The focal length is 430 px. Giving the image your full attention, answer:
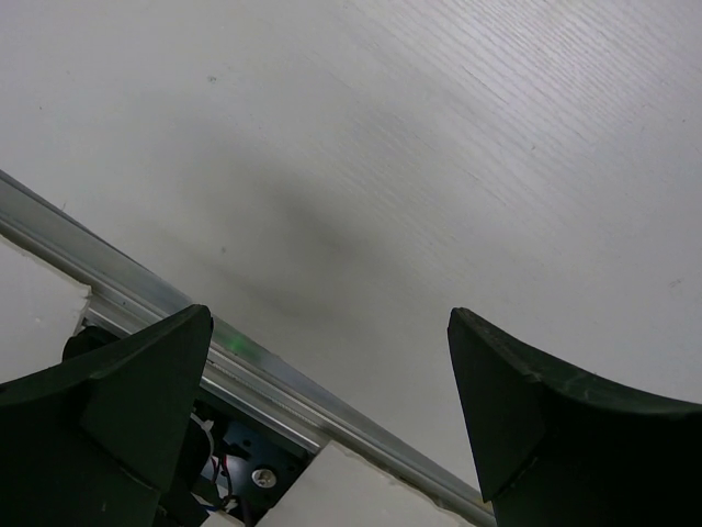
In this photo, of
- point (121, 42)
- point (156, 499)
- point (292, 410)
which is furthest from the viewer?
point (292, 410)

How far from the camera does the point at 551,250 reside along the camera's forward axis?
26.0 centimetres

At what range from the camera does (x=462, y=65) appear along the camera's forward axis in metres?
0.231

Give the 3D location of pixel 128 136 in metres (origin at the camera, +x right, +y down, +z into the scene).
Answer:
(-0.134, -0.082, 0.268)

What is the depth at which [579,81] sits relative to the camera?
22.7 cm

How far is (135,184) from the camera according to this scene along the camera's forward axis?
0.913 feet

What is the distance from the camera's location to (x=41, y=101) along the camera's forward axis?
0.876ft

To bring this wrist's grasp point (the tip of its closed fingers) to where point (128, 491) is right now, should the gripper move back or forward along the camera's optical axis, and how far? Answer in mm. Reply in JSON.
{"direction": "back", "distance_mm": 53}

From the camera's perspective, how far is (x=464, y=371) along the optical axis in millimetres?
130

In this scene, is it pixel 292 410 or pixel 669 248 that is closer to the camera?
pixel 669 248

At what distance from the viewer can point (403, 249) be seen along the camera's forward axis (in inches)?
10.67

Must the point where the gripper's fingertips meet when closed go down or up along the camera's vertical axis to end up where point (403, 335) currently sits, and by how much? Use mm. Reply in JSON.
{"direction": "down", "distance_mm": 29}

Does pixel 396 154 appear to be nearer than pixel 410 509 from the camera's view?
Yes

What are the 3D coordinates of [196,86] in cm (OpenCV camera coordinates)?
(-8.6, -10.7, 25.2)

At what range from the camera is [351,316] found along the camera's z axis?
291mm

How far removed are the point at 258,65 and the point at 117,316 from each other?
0.206 meters

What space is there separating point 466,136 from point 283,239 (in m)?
0.127

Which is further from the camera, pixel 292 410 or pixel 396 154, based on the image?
pixel 292 410

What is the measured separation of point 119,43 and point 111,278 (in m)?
0.154

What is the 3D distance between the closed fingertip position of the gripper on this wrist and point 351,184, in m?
0.130

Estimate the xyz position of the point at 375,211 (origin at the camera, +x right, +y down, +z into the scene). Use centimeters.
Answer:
(2.0, -3.5, 26.5)

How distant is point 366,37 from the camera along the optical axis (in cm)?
23.2

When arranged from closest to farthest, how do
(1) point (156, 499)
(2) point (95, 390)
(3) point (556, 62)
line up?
1. (2) point (95, 390)
2. (1) point (156, 499)
3. (3) point (556, 62)

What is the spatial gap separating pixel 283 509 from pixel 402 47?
1.146ft

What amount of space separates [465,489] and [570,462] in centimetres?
30.3

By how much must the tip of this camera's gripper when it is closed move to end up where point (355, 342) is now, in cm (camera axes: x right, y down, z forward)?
(1.5, 3.4, 14.8)

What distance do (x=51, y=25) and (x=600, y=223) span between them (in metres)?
0.343
